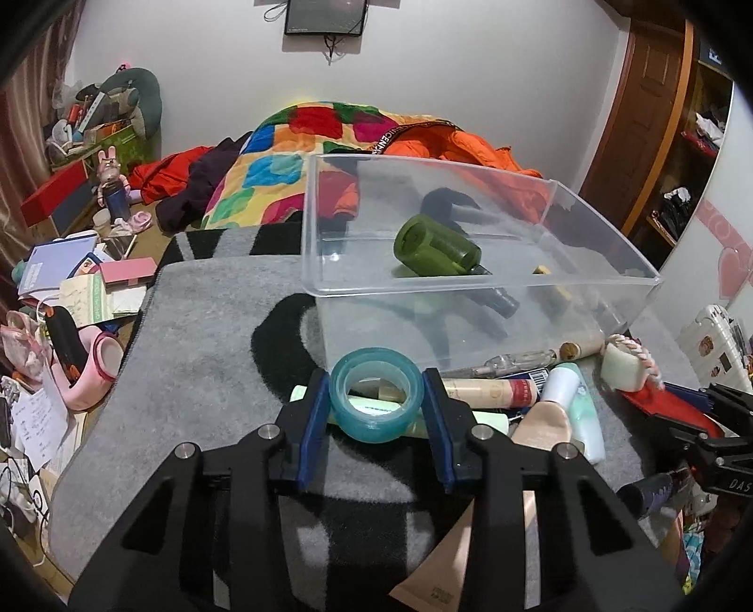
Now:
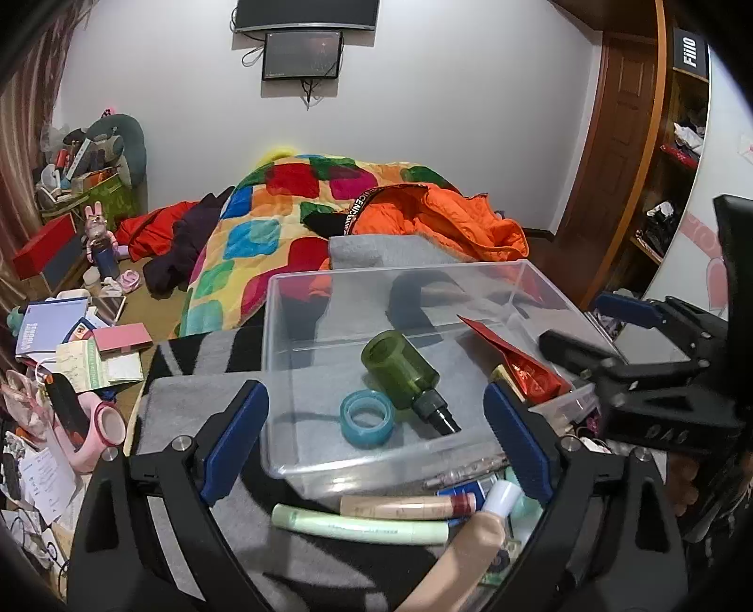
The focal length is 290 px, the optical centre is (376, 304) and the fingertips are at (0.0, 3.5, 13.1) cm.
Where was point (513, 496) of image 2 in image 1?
[572, 387]
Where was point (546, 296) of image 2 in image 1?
[579, 216]
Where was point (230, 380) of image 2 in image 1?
[252, 261]
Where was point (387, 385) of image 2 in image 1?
[424, 271]
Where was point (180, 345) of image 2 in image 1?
[197, 237]
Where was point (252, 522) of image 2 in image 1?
[261, 414]
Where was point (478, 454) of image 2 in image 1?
[527, 347]
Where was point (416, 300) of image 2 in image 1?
[447, 214]
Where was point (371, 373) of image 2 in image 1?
[405, 264]
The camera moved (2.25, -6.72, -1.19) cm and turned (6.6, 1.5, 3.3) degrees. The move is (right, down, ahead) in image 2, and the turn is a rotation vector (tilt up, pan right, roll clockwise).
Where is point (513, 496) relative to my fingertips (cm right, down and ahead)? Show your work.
Match in image 1: (572, 387)
Lens distortion: too large to triangulate
Estimated depth ~ 13.7 cm
Right of the camera ~ 8.5 cm
Down from the camera ~ 12.1 cm
From the fingertips = (right, down, depth) - fingertips = (8.5, 12.1, 13.7) - (0.0, 3.5, 13.1) = (8.5, 8.6, 0.6) cm
Between the fingers? no
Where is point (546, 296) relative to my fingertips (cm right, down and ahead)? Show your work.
Match in image 1: (579, 216)
Lens distortion: too large to triangulate
Estimated depth ~ 25.3 cm
Right of the camera ~ 16.8 cm
Down from the camera ~ -0.8 cm
From the fingertips = (right, down, depth) - fingertips = (16.8, -0.8, 25.3) - (0.0, 3.5, 13.1) = (16.8, -4.3, 12.2) cm
Between the fingers? no
